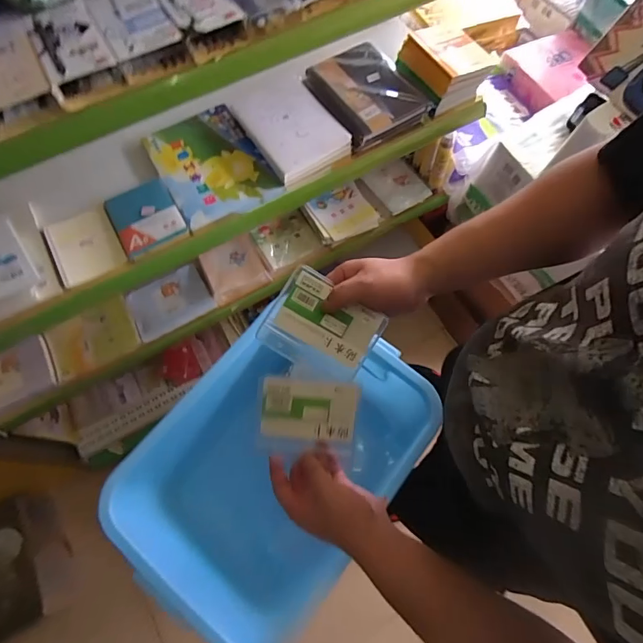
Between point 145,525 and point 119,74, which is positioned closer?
point 119,74

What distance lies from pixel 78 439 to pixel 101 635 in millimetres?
1103

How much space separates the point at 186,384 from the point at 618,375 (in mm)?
1186

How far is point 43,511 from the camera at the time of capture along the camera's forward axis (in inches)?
47.42

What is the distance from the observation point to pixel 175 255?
74.3cm

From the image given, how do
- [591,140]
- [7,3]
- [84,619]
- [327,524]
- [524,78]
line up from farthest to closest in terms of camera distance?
[84,619]
[524,78]
[591,140]
[7,3]
[327,524]

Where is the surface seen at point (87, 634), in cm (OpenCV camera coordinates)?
(-97.3, 129.8, 171.9)

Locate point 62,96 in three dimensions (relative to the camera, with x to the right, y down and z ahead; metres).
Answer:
(-0.277, -0.241, 0.444)

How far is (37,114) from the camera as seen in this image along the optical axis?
0.44 m

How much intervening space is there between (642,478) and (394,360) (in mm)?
490

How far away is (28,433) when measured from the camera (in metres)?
1.04

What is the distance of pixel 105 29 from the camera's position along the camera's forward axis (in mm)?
468

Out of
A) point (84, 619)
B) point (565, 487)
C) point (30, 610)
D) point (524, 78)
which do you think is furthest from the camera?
point (84, 619)

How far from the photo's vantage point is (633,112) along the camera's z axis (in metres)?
0.71

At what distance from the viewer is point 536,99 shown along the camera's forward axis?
1.17 m

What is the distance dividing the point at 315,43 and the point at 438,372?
1.06 m

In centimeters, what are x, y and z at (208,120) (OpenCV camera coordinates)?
(-22.5, -40.0, 82.6)

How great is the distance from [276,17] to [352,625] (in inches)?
79.30

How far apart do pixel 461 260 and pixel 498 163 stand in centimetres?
58.4

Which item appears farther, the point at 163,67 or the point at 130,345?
the point at 130,345

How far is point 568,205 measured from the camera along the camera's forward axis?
0.39m

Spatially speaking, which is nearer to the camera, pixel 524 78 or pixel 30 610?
pixel 524 78

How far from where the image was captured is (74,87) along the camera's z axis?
448mm
